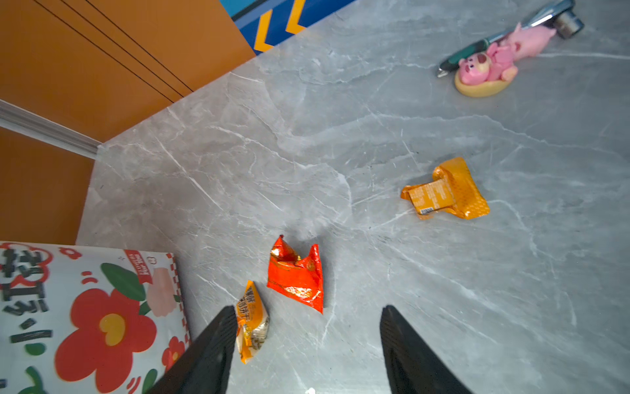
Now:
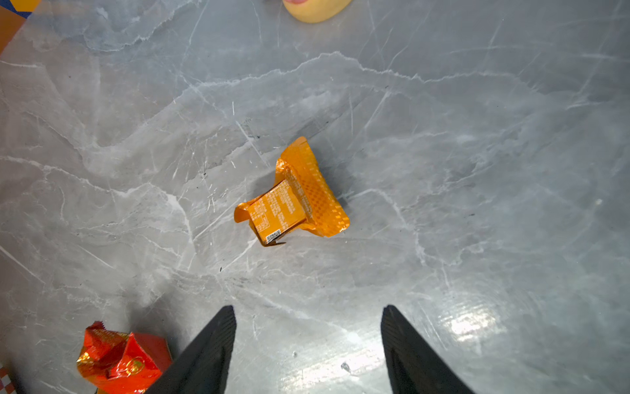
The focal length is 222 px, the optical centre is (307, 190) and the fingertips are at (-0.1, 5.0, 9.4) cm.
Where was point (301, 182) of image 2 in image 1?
[452, 183]
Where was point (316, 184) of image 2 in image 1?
[468, 184]
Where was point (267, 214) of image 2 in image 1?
[424, 196]
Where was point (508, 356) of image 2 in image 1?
[599, 331]
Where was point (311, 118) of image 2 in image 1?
[460, 149]
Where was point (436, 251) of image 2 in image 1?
[546, 248]
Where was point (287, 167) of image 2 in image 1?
[441, 173]
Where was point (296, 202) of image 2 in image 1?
[447, 193]
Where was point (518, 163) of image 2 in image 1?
[616, 206]
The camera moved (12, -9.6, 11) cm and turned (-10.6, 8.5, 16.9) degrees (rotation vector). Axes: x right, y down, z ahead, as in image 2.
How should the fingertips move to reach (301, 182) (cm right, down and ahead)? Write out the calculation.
Same point in image 1: (452, 183)
Lens distortion: small
Without the rotation = (452, 183) rotated by (10.6, -8.5, -16.9) degrees = (400, 108)
Disparity in x = 400 − 301 = 99 px
Pixels from centre = 400 − 307 = 93 px
Depth = (focal length × move right − pixels from centre × move ahead) / disparity = (222 × 12 − 93 × 11) / 99 = (2664 − 1023) / 99 = 1641 / 99 = 16.6 cm
Right of the camera = (x − centre x) × depth / focal length = (301 − 307) × 16.6 / 222 = -0.4 cm
Down from the camera = (y − centre y) × depth / focal length = (182 − 190) × 16.6 / 222 = -0.6 cm
Offset = (right, down, depth) − fingertips = (-0.4, -0.6, 16.6) − (-0.1, 5.0, 9.4) = (-0.3, -5.6, 7.2) cm
Would closing now pinch that exact spot? no
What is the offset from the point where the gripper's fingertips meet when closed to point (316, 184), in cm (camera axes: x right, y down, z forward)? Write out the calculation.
Same point in image 1: (468, 184)
Lens distortion: small
Without the rotation = (468, 184) rotated by (10.6, -8.5, -16.9) degrees = (414, 105)
Disparity in x = 414 − 316 = 98 px
Pixels from centre = 414 − 307 = 107 px
Depth = (focal length × move right − pixels from centre × move ahead) / disparity = (222 × 12 − 107 × 11) / 98 = (2664 − 1177) / 98 = 1487 / 98 = 15.2 cm
Right of the camera = (x − centre x) × depth / focal length = (316 − 307) × 15.2 / 222 = 0.6 cm
Down from the camera = (y − centre y) × depth / focal length = (184 − 190) × 15.2 / 222 = -0.4 cm
Offset = (right, down, depth) − fingertips = (0.6, -0.4, 15.2) − (-0.1, 5.0, 9.4) = (0.7, -5.4, 5.8) cm
Would closing now pinch that exact spot? no
